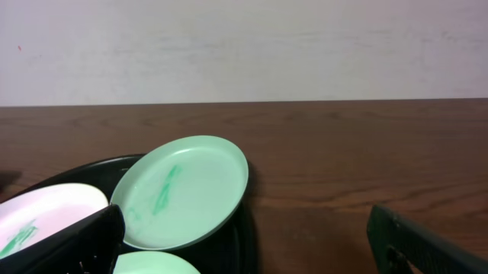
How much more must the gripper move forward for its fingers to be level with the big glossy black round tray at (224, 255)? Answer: About 0.113 metres, forward only.
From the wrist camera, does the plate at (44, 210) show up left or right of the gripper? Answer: I'd say left.
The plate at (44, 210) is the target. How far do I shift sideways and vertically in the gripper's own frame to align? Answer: Go 0.273 metres left and 0.162 metres down.
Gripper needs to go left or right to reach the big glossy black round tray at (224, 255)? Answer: That's left.
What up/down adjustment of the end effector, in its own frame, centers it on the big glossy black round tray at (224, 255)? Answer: Shift 0.152 metres down.
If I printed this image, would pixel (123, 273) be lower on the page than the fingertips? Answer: Yes.
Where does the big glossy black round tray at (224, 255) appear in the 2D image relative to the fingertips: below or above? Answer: In the 2D image, the big glossy black round tray at (224, 255) is below the fingertips.
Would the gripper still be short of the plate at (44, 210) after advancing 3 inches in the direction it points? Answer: Yes
